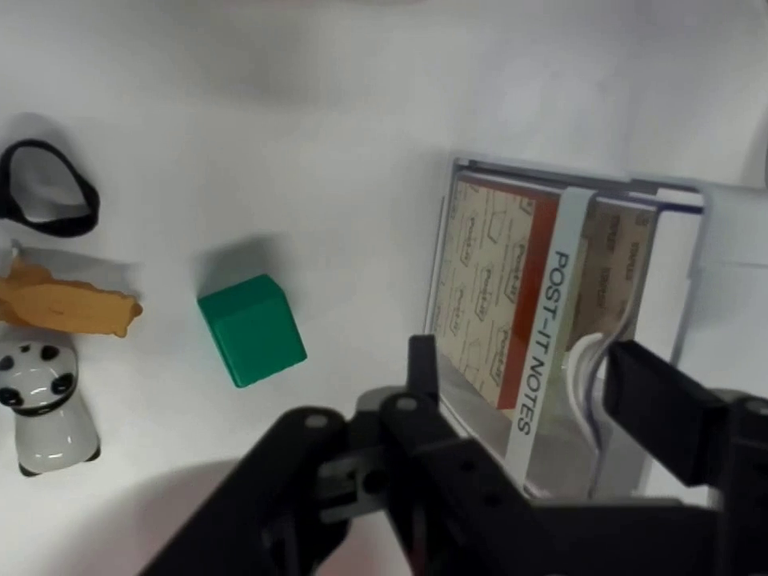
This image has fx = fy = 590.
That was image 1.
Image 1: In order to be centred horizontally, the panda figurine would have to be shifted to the right.
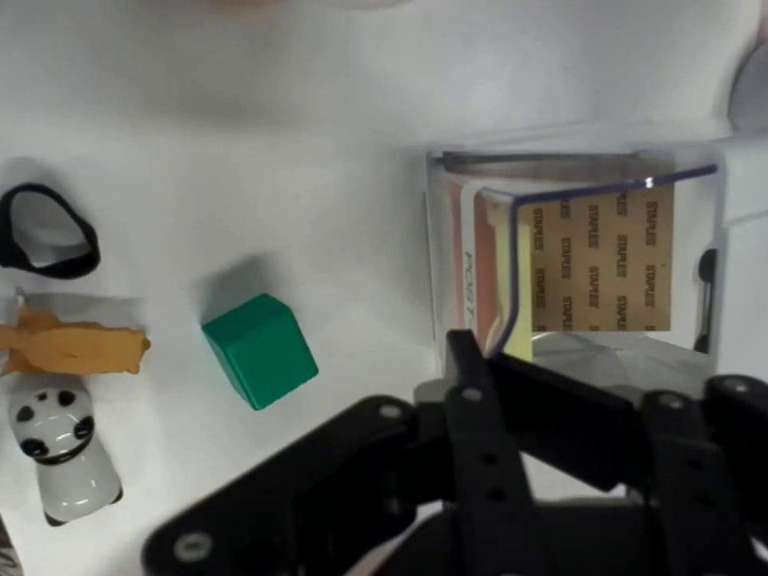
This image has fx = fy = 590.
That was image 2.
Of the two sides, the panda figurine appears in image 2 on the left.
